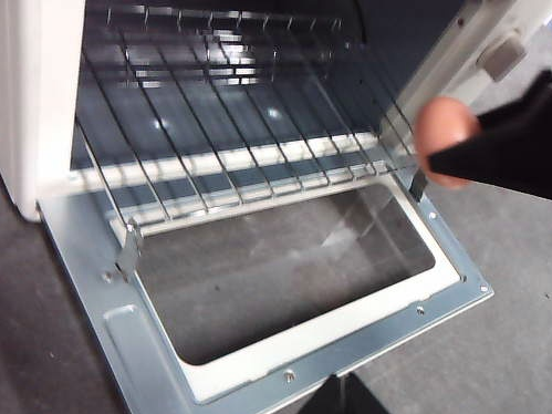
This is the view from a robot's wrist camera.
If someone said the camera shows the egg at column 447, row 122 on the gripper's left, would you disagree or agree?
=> Disagree
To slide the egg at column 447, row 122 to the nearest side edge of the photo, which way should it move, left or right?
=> Right
